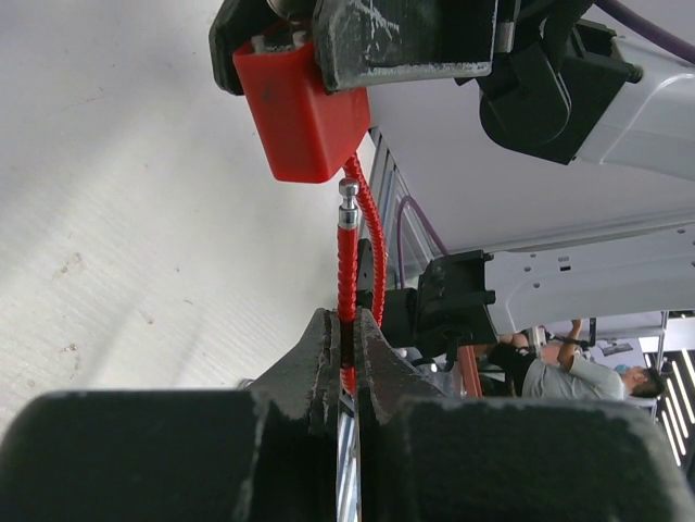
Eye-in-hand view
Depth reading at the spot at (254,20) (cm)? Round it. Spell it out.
nine centimetres

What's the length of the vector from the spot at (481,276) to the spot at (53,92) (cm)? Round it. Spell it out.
thirty-three centimetres

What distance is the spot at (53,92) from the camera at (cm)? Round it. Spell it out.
twenty centimetres

